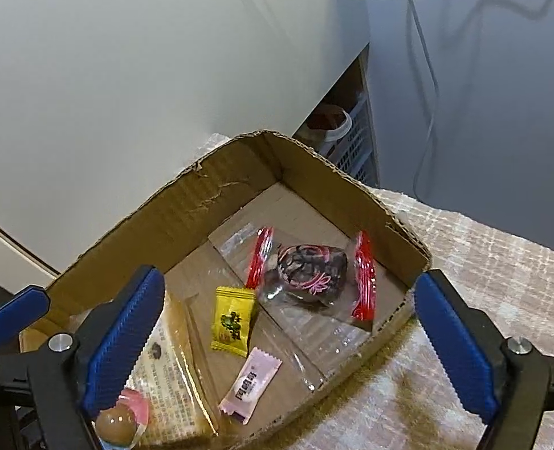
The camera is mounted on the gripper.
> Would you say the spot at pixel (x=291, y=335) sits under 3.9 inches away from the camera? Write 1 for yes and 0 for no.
0
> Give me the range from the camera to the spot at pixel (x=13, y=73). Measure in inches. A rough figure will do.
8 inches.
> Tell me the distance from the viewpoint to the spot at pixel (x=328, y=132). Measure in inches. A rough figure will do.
25 inches.
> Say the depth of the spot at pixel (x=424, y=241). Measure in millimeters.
232 millimeters.
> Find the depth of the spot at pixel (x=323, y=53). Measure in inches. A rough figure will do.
20 inches.
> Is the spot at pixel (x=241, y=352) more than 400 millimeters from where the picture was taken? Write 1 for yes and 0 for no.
0
